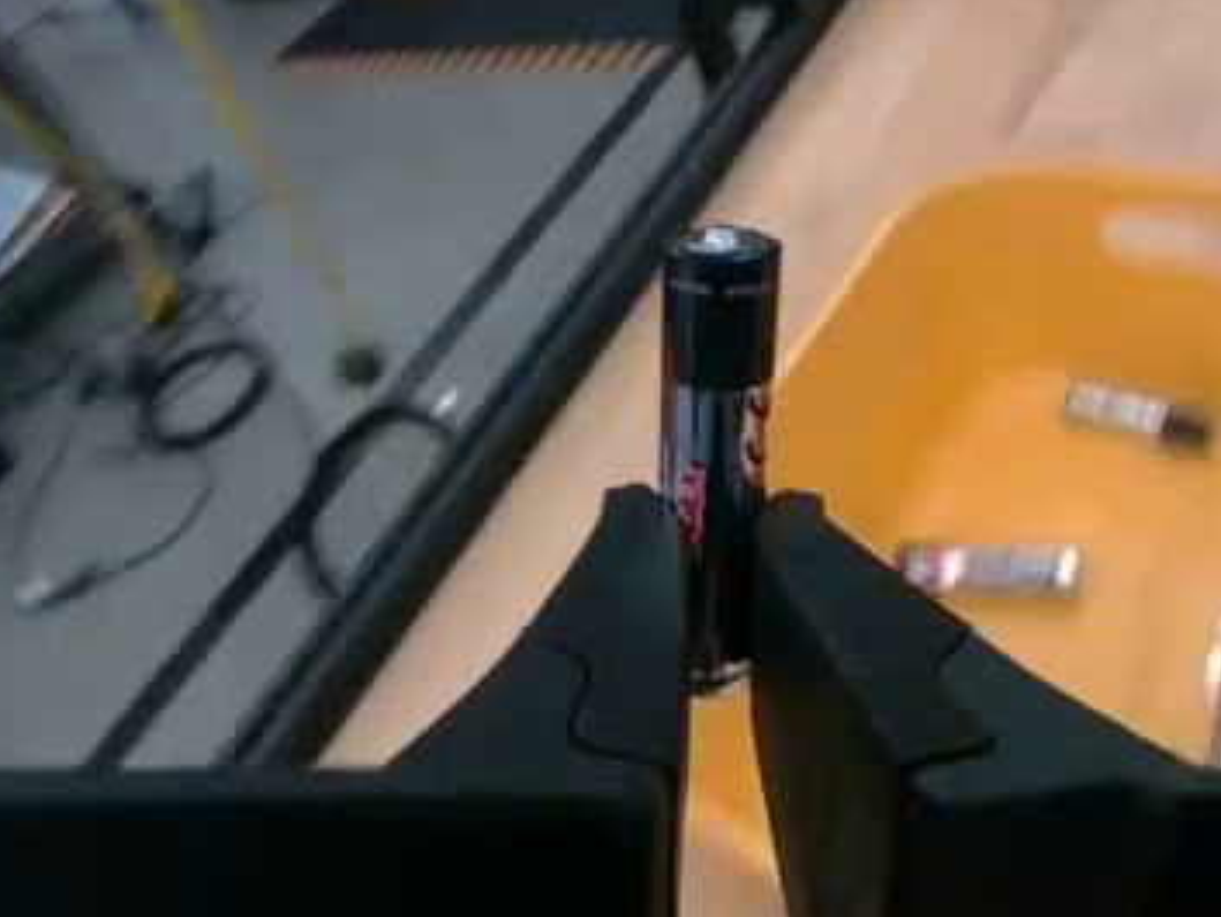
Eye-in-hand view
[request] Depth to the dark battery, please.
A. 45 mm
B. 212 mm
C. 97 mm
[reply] C
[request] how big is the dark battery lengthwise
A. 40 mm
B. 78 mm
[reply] A
